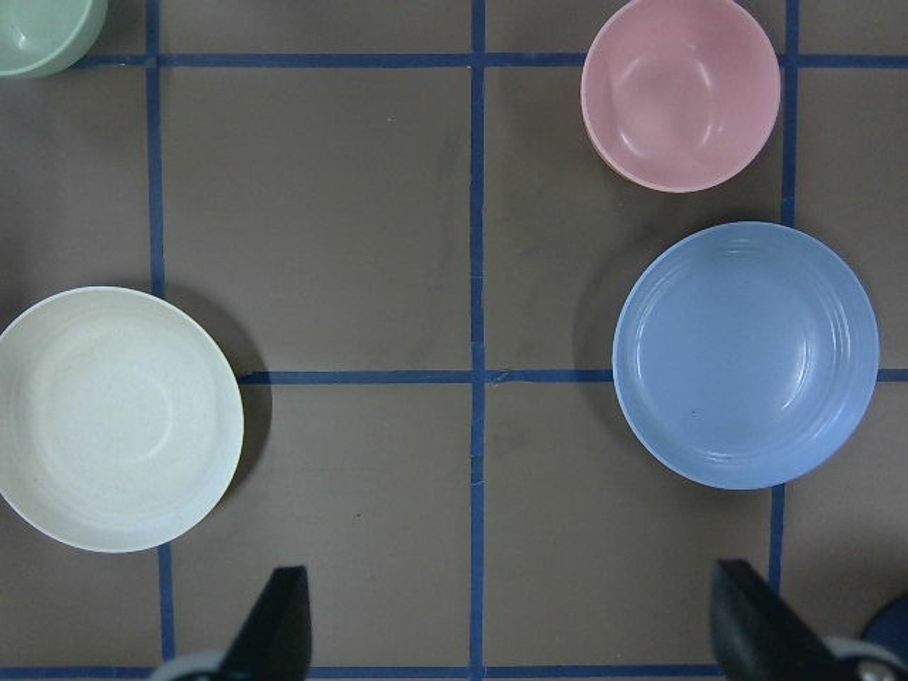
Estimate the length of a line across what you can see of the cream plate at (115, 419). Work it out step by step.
Physical size ≈ 19.9 cm
Endpoints: (122, 288), (122, 552)
Size in pixels = 552 − 288 = 264 px
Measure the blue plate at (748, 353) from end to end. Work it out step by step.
Physical size ≈ 19.7 cm
Endpoints: (615, 382), (876, 329)
Size in pixels = √((876 − 615)² + (382 − 329)²) = 266 px
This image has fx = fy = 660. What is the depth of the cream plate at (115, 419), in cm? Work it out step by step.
Distance = focal length × physical size ÷ size in pixels = 660 × 19.9 ÷ 264 = 49.7 cm
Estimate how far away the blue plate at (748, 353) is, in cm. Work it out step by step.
Distance = focal length × physical size ÷ size in pixels = 660 × 19.7 ÷ 266 = 48.9 cm
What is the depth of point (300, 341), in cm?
51.1
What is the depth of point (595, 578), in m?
0.53
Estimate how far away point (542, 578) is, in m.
0.53
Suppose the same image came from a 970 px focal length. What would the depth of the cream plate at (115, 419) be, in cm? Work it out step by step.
Distance = focal length × physical size ÷ size in pixels = 970 × 19.9 ÷ 264 = 73.1 cm
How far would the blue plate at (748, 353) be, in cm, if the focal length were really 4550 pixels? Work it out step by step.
Distance = focal length × physical size ÷ size in pixels = 4550 × 19.7 ÷ 266 = 337.0 cm
